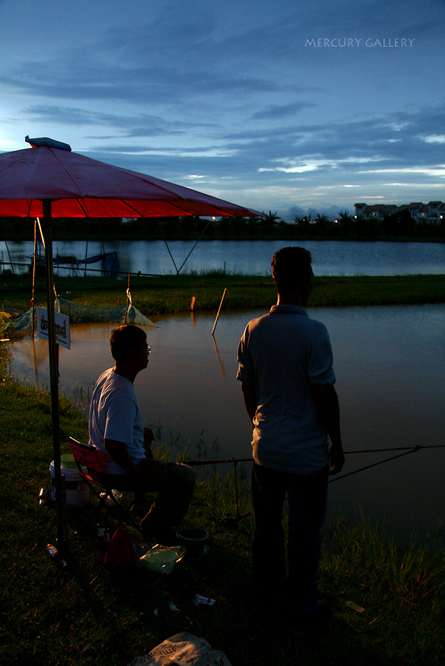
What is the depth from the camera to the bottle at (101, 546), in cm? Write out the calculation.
Edge pixels: (100, 525), (101, 563)
True size across the line of sight ≈ 22.2 cm
Apparent size = √((101 - 100)² + (563 - 525)²) = 38 px
Focal length ≈ 510 px
Distance = focal length × true size / apparent size = 510 × 22.2 / 38 = 297.9 cm
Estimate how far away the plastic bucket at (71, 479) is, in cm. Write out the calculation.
Edge pixels: (69, 454), (69, 506)
True size across the line of sight ≈ 36.1 cm
Apparent size = 506 - 454 = 52 px
Distance = focal length × true size / apparent size = 510 × 36.1 / 52 = 354.1 cm
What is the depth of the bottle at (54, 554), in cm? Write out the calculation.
Edge pixels: (47, 544), (63, 567)
True size across the line of sight ≈ 16.4 cm
Apparent size = √((63 - 47)² + (567 - 544)²) = 28 px
Distance = focal length × true size / apparent size = 510 × 16.4 / 28 = 298.7 cm
